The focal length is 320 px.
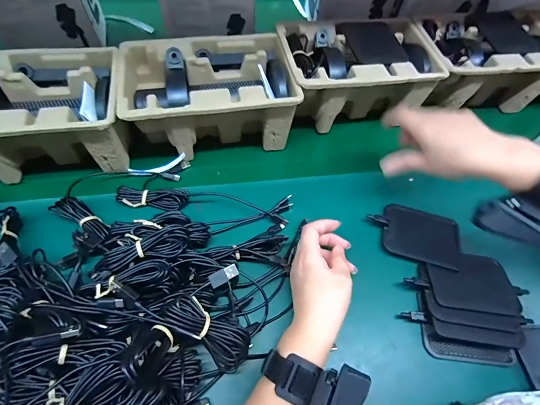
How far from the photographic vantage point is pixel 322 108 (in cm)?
47.3

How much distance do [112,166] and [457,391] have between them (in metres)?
0.49

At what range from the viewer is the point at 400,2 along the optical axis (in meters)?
0.60

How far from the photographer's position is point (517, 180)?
0.30 m

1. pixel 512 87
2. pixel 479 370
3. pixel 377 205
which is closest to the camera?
pixel 479 370

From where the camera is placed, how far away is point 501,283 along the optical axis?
0.39m

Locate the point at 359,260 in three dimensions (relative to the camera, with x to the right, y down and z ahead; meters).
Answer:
(0.115, 0.075, 0.410)

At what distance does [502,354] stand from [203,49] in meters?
0.52

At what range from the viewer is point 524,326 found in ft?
1.22

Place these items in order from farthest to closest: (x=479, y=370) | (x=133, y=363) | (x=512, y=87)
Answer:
(x=512, y=87), (x=479, y=370), (x=133, y=363)

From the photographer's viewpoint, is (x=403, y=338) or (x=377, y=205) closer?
(x=403, y=338)

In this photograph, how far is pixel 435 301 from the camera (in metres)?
0.36

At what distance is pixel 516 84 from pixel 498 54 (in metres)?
0.12

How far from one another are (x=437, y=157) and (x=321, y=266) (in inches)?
6.82

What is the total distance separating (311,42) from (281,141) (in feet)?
0.52

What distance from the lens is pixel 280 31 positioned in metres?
0.47

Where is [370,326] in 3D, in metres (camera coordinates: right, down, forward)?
(0.114, 0.140, 0.362)

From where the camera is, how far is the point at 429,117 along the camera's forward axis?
1.180 feet

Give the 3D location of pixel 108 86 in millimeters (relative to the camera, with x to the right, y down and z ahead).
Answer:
(-200, -144, 397)

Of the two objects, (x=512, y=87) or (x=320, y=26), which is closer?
(x=320, y=26)

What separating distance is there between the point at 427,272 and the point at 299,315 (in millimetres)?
183

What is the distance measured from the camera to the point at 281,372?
273 mm

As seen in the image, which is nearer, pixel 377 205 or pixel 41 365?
pixel 41 365
